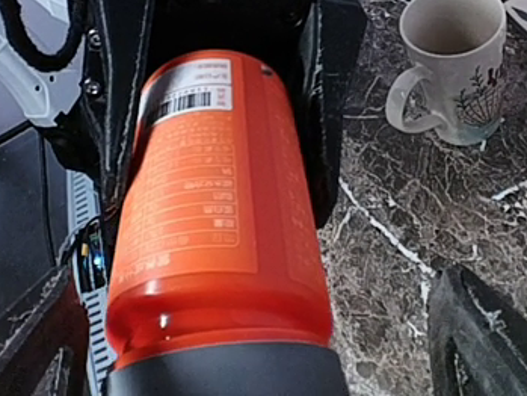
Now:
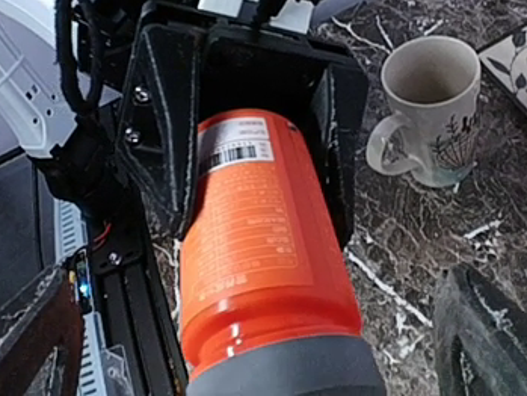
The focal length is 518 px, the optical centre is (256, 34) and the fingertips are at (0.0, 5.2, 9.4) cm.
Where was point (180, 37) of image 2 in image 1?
out of view
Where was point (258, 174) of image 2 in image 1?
[209, 126]
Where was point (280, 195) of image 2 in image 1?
[231, 152]
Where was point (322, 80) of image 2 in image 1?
[309, 17]
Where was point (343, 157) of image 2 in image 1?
[328, 107]
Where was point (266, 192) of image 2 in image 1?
[214, 149]
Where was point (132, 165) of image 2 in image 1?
[89, 120]
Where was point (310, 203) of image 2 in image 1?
[272, 162]
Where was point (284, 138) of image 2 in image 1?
[252, 83]
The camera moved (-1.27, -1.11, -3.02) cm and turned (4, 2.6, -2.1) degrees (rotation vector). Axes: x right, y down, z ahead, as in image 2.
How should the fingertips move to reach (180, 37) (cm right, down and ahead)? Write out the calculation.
Match in image 1: out of view, so can't triangulate
Depth ≈ 19.7 cm
Right of the camera = (x - centre x) * depth / focal length = (180 - 256) * 19.7 / 518 = -2.9 cm
Down from the camera = (y - centre y) * depth / focal length = (37 - 34) * 19.7 / 518 = 0.1 cm
Offset = (right, down, depth) - fingertips = (-2.9, 0.1, 19.7) - (0.0, 5.2, 9.4) = (-2.9, -5.1, 10.3) cm
Between the fingers? no
